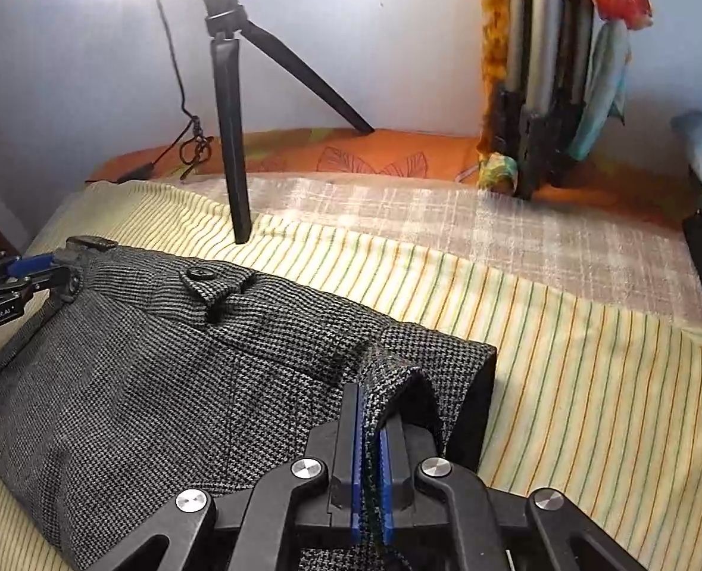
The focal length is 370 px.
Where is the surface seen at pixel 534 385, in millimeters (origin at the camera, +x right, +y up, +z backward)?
(91, -48, -161)

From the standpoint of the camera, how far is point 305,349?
6.52 inches

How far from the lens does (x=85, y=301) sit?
24.4cm

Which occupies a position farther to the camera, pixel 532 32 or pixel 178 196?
pixel 178 196

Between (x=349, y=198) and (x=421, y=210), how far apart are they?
5.7cm

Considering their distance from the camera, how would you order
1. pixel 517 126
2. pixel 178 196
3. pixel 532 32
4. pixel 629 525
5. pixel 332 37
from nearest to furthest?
pixel 629 525, pixel 532 32, pixel 517 126, pixel 332 37, pixel 178 196

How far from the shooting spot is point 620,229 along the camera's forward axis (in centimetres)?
20.8

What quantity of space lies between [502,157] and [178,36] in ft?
1.137

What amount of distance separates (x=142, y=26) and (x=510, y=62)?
1.253ft

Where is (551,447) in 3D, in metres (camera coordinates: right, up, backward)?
(0.093, -0.074, -0.140)

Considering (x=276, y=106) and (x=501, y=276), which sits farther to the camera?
(x=276, y=106)

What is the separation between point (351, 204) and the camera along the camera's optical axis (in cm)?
26.8

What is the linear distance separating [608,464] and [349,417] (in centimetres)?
13.3

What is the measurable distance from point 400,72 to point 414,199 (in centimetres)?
12.3

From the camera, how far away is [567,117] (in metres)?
0.193

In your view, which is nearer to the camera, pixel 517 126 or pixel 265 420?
pixel 265 420

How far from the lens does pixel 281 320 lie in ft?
0.581

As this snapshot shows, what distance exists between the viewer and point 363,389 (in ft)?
0.375

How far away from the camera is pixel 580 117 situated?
0.191 m

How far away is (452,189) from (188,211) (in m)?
0.229

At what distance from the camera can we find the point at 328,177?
0.293m

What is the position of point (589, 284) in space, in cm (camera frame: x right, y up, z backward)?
(14.3, 0.3, -18.8)

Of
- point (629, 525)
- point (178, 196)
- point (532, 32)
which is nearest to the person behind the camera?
point (629, 525)
